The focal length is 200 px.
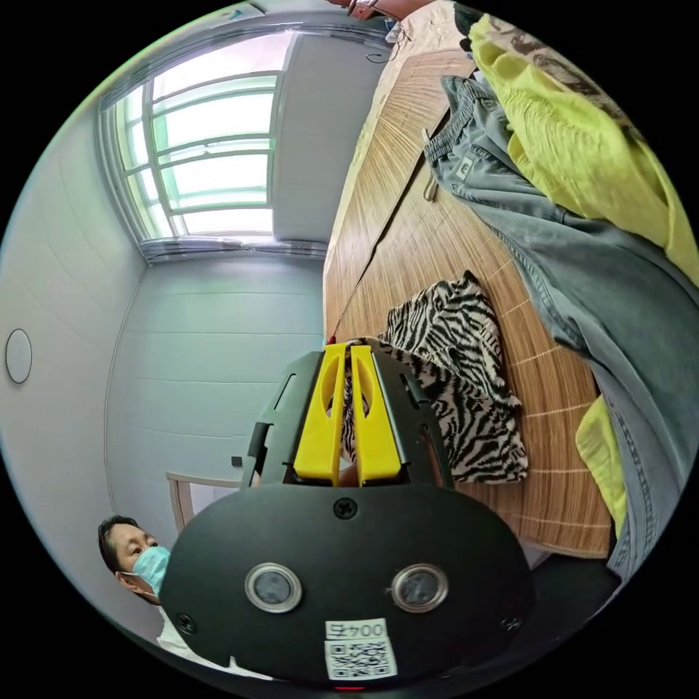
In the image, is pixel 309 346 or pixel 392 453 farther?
pixel 309 346

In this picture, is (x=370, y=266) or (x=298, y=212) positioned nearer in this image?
(x=370, y=266)

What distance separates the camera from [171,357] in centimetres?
145.5

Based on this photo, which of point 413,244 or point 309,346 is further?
point 309,346

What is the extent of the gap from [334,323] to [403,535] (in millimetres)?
1119

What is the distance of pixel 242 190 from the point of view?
1.378 metres

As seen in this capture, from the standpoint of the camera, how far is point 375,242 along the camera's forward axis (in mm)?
597

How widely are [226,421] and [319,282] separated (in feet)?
5.474

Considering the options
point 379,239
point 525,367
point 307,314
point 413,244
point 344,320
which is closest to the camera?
point 525,367

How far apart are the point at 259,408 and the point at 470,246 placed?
180.2 cm

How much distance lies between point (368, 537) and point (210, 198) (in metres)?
2.528

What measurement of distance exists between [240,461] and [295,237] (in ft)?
7.141

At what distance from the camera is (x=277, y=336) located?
1.844m

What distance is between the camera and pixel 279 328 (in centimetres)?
187.1

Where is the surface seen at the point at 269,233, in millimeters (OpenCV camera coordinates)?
(-894, -1315, 1847)

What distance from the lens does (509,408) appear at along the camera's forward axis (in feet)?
0.593

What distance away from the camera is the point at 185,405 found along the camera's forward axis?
4.638 ft

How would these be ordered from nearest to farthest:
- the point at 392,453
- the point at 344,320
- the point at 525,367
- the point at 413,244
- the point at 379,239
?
1. the point at 392,453
2. the point at 525,367
3. the point at 413,244
4. the point at 379,239
5. the point at 344,320

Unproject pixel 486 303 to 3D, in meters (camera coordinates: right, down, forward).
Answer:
(0.174, -0.067, 0.226)

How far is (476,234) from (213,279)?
7.631 ft

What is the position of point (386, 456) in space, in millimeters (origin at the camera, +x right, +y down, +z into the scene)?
(12, 34, 63)

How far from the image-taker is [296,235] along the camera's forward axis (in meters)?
1.804

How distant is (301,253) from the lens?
193.2cm
